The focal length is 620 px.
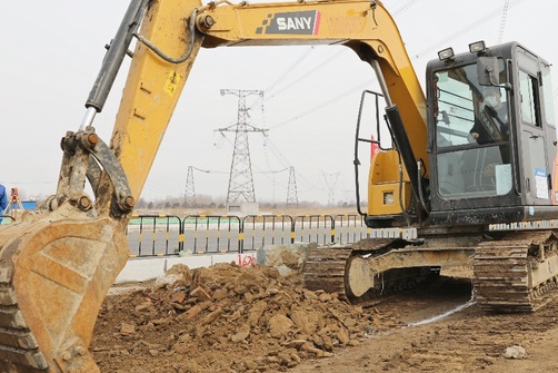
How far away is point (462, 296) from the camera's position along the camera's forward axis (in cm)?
910

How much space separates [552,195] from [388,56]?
284 cm

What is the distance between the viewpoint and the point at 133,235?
24.8 m

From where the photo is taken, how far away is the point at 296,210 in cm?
6237

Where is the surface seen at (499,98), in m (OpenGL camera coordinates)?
(2.69, 1.07, -7.32)

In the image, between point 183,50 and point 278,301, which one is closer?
point 183,50

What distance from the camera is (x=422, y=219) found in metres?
7.98

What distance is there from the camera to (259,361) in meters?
5.36

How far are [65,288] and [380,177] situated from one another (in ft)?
17.8

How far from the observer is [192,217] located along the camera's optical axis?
15.5 meters

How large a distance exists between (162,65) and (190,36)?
0.45 meters

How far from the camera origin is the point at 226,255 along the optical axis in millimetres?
14456

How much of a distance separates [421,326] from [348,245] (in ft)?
5.75

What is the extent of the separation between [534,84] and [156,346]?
5610 millimetres

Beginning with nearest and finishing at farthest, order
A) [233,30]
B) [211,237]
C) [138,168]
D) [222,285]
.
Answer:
[138,168], [233,30], [222,285], [211,237]

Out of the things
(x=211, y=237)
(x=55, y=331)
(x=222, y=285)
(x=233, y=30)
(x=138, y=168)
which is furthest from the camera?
(x=211, y=237)

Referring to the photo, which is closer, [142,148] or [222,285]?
[142,148]

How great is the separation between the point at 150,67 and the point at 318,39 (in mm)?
2331

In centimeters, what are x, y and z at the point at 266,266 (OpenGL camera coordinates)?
(-19, -121, -949)

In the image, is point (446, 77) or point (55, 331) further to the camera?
point (446, 77)

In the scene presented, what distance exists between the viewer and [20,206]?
14.4 m

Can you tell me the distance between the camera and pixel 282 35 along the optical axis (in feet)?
20.7

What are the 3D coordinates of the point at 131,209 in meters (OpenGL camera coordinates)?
(-1.09, -0.17, -4.64)
